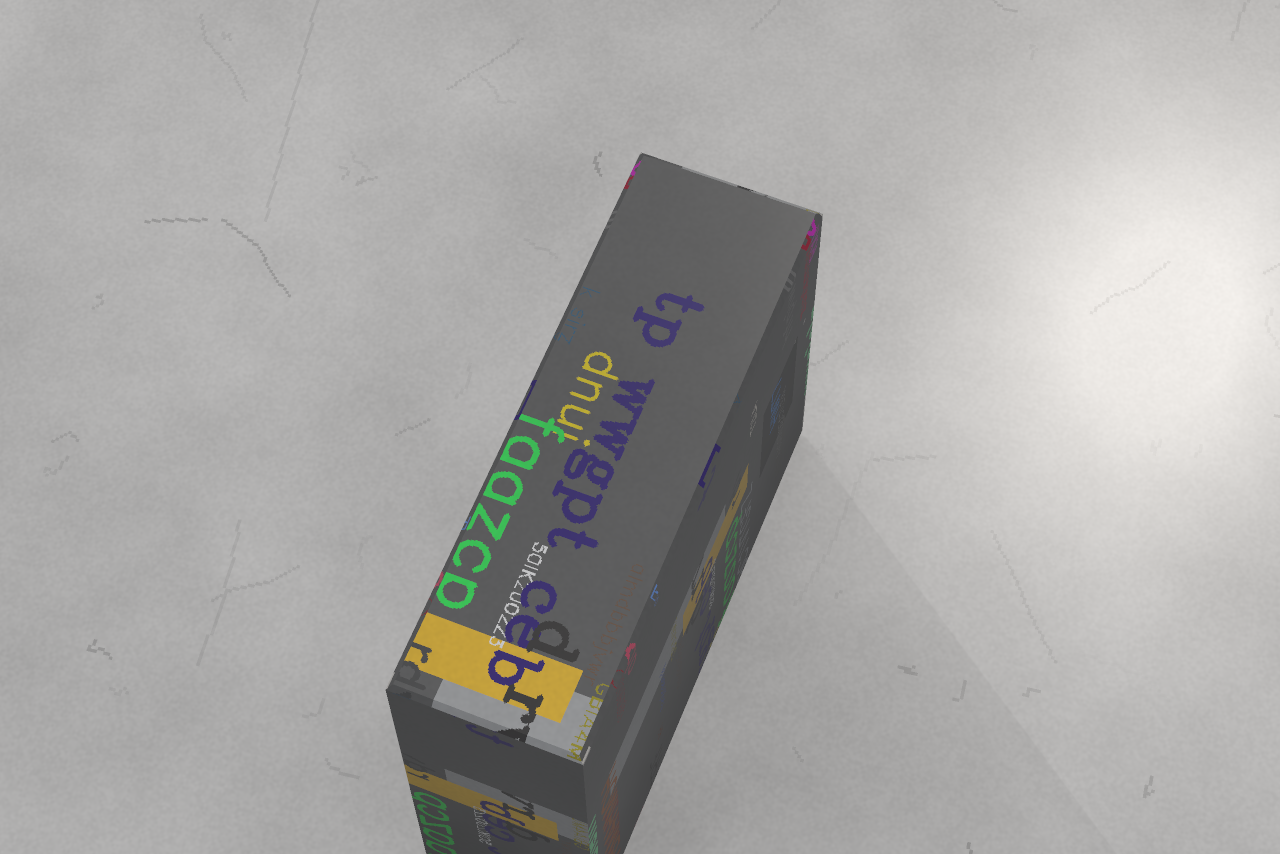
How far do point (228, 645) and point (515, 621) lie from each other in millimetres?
89

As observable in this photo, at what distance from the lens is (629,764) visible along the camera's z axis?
0.395 metres

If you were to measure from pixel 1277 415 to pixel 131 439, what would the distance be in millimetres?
187

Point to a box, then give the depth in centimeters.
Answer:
[612, 524], 37.0 centimeters

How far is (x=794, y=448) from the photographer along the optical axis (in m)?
0.451

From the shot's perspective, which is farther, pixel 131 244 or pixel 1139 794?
pixel 131 244

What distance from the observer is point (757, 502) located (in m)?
0.430

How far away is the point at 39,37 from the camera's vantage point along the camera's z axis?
0.490m

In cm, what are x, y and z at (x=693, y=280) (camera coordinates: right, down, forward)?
(0.7, -2.0, 38.7)

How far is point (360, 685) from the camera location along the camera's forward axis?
0.434 metres

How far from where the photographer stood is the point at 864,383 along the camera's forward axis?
0.457 meters

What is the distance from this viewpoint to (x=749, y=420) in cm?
39.3

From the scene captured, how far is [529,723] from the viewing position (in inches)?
14.08

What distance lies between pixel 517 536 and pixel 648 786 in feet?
0.224

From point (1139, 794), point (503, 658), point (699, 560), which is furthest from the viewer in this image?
point (1139, 794)

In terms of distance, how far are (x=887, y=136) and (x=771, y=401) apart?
8.8cm

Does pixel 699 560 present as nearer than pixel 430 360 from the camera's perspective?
Yes

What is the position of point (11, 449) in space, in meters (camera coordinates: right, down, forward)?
(-0.102, 0.004, 0.454)
